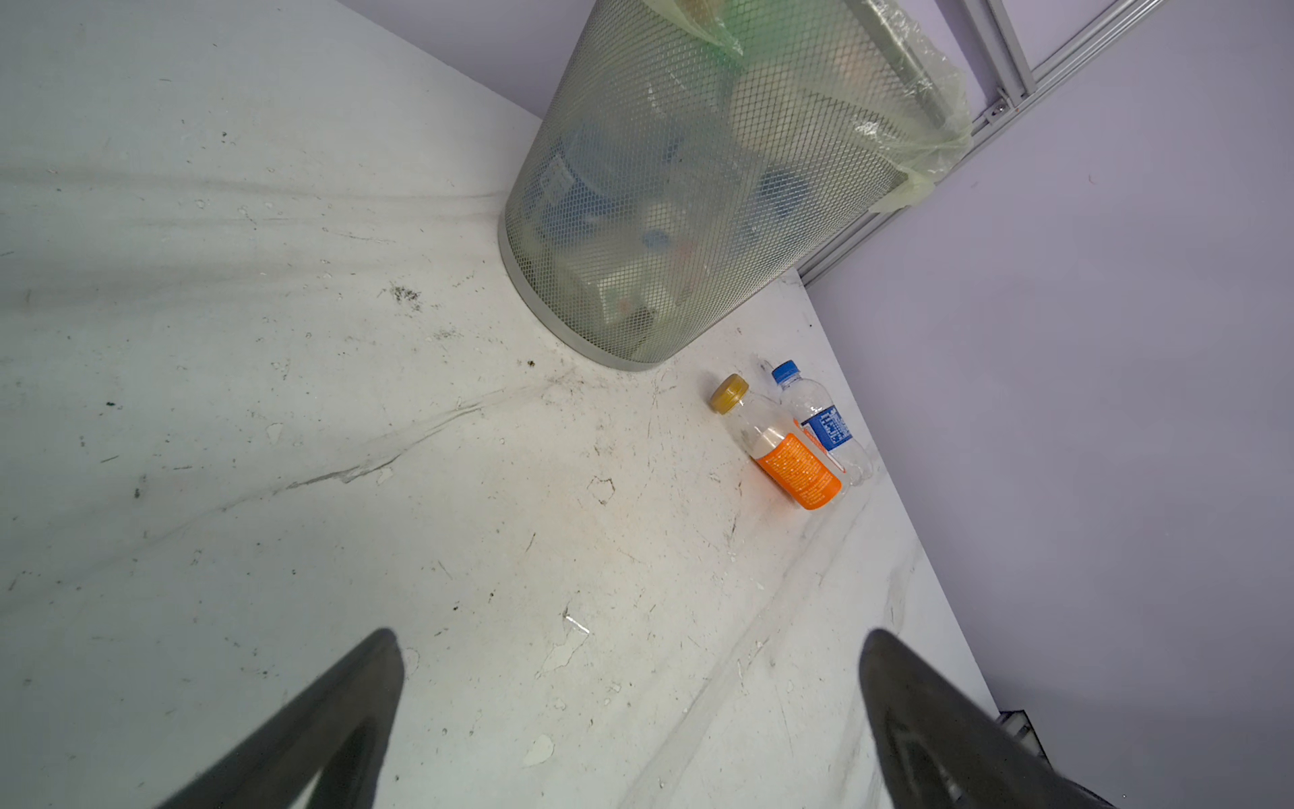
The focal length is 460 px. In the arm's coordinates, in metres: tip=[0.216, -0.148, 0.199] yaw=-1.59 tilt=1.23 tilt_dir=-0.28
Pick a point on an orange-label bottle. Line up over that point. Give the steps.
Orange-label bottle: at (792, 464)
Spot straight below the gripper: (391, 735)
Error right in the image ≈ 0.303 m
Error up in the image ≈ 0.217 m
Image right, in the arm's axes = (cos(yaw), sin(yaw)) = (cos(-1.59), sin(-1.59)) = (-0.019, -1.000)
Image up, in the arm's axes = (-sin(yaw), cos(yaw)) = (1.000, -0.019)
Move = error right × image right + error up × image up = 0.303 × (-0.019, -1.000) + 0.217 × (1.000, -0.019) = (0.211, -0.307) m
Goal = tip + move = (0.216, -0.148) + (0.211, -0.307) = (0.427, -0.455) m
Distance to move = √(0.211² + (-0.307)²) = 0.373 m
Lined up before moving (within 0.02 m)? 0.373 ≥ 0.02, so no
